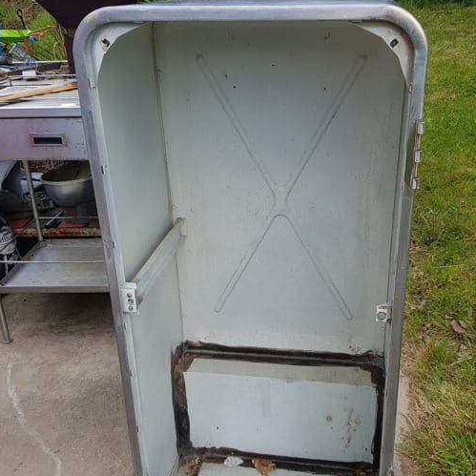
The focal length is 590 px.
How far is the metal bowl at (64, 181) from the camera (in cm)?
365.2
